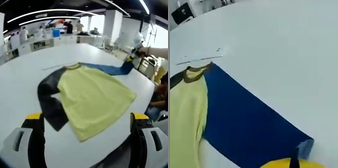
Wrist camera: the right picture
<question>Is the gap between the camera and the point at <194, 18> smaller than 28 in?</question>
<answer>No</answer>
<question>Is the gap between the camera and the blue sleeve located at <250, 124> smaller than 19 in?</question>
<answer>Yes</answer>
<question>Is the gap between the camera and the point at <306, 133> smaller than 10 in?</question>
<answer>Yes</answer>
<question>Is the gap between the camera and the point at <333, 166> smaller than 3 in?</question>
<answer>No</answer>
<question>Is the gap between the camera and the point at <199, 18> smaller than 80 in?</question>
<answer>Yes</answer>
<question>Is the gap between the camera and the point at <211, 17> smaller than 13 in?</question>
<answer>No</answer>
